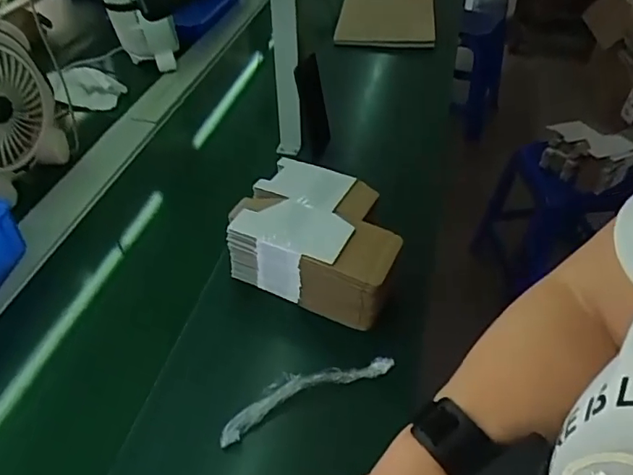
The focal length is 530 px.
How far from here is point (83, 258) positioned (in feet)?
4.546

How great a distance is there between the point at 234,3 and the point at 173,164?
543 millimetres

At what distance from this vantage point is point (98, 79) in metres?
1.161

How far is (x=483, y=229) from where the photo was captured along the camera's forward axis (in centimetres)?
178.3

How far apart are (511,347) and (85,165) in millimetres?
1068

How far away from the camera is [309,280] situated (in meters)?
0.661

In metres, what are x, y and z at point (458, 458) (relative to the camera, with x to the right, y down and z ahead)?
(0.090, 0.141, 0.336)

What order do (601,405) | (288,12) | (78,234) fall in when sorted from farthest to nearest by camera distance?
(78,234) > (288,12) > (601,405)

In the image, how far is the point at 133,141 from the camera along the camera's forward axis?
1.178 m

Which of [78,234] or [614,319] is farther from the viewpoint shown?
[78,234]

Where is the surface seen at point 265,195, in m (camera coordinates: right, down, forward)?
(-0.069, -0.057, 0.714)

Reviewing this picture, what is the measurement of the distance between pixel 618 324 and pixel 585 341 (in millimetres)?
22

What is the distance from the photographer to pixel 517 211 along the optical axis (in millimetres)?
1730

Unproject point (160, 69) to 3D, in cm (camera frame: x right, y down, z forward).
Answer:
(-37.5, -40.1, 126.6)

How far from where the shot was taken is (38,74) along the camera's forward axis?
901mm

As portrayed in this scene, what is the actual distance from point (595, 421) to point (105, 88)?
1.166m

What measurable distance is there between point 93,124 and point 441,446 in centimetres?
105.7

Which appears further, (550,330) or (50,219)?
(50,219)

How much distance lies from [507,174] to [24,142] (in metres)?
1.281

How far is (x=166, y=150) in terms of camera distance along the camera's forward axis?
4.717 feet

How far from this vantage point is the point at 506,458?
0.324m

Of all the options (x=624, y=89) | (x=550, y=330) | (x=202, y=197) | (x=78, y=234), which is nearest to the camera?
(x=550, y=330)

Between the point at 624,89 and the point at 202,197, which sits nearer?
the point at 202,197
